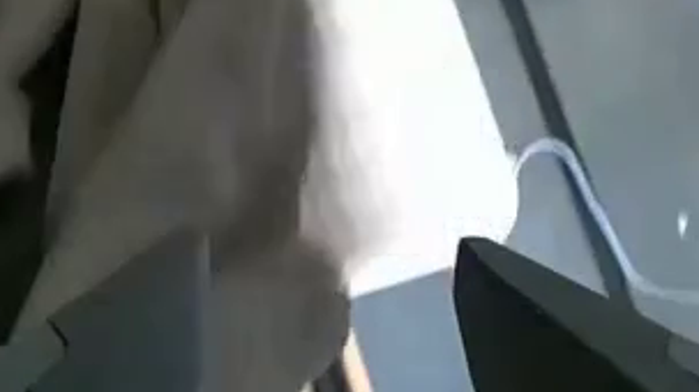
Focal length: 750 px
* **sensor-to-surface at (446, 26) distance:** 0.353 m
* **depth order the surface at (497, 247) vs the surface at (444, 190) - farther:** the surface at (444, 190)
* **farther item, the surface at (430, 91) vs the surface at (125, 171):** the surface at (430, 91)
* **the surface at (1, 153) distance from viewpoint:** 0.262 m
